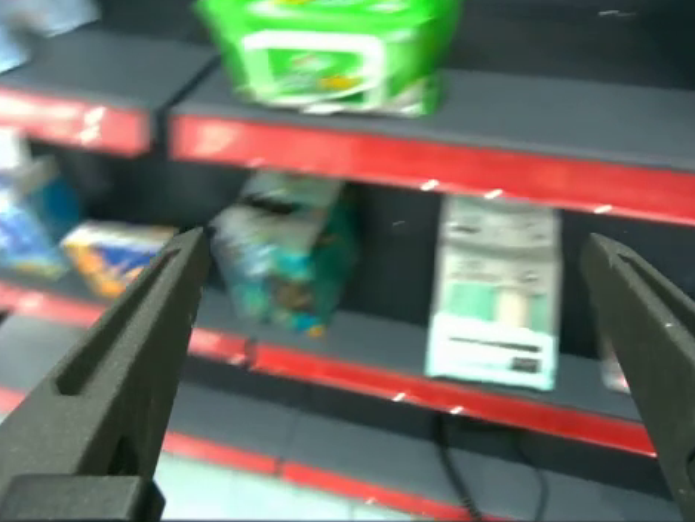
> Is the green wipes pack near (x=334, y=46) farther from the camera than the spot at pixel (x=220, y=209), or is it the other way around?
The spot at pixel (x=220, y=209), I'd say.
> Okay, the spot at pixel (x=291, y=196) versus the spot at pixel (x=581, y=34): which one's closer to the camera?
I'd say the spot at pixel (x=581, y=34).
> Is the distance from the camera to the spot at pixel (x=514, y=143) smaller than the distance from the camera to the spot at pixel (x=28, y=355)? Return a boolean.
True
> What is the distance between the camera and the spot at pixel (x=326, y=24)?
It's 386 mm away.
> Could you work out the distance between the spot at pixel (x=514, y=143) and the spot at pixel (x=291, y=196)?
~346 mm
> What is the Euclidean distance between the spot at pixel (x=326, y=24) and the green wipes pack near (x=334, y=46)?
About 17 mm apart.
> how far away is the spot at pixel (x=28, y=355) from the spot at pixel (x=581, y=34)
approx 1198 mm
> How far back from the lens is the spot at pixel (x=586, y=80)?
The depth is 477 mm.
